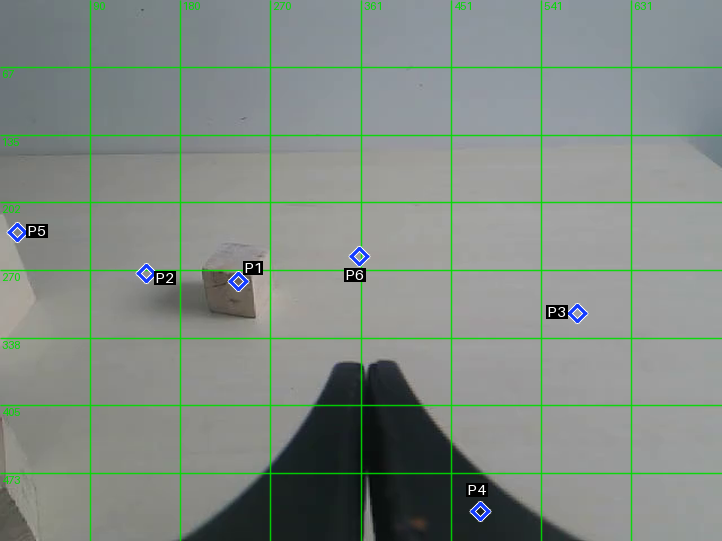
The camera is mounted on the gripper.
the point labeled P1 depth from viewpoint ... 40.0 centimeters
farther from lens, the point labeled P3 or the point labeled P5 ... The point labeled P5
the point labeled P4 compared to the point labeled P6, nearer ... The point labeled P4
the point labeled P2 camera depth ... 46.6 centimeters
